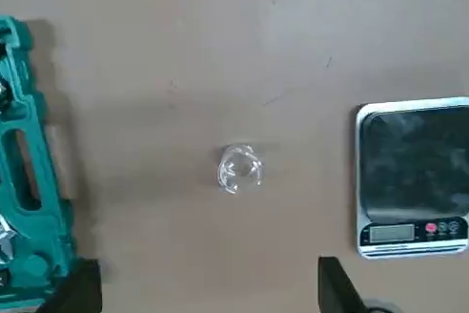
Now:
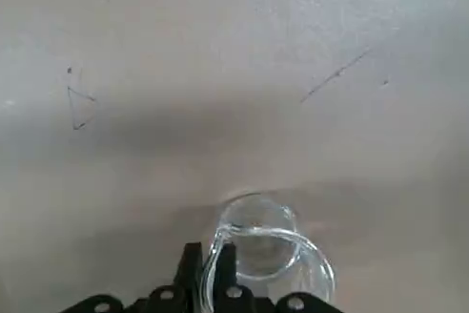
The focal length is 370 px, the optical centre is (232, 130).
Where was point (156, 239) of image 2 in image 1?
[201, 155]
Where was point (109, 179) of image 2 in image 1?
[184, 128]
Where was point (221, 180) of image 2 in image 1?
[231, 132]
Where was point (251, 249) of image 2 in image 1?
[240, 163]
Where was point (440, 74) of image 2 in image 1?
[321, 98]
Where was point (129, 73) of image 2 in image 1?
[199, 85]
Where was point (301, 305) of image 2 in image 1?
on the gripper
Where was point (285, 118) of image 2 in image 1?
[259, 109]
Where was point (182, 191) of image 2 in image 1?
[214, 135]
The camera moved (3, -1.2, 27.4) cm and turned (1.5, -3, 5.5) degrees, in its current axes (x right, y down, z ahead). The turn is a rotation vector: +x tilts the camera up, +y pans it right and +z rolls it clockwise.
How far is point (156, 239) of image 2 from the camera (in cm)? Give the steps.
Same point in image 1: (201, 155)
Lens distortion: small
Without the rotation = (201, 155) rotated by (-1.5, 3, -5.5) degrees = (223, 167)
Shift in y = 167 - 239 = -72 px
Pixels from centre = 167 - 130 = 37 px
Depth = (focal length * move down - pixels from centre * move ahead) / shift = (370 * (-1.2) - 37 * 27.4) / (-72) = (-444 - 1013.8) / (-72) = -1457.8 / (-72) = 20.2 cm
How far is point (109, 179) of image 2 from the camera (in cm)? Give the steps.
Same point in image 1: (184, 128)
Lens distortion: small
Without the rotation = (184, 128) rotated by (-1.5, 3, -5.5) degrees = (204, 141)
Shift in x = 204 - 109 = 95 px
Pixels from centre = 204 - 232 = -28 px
Depth = (focal length * move right - pixels from centre * move ahead) / shift = (370 * 3 - (-28) * 27.4) / 95 = (1110 - (-767.2)) / 95 = 1877.2 / 95 = 19.8 cm
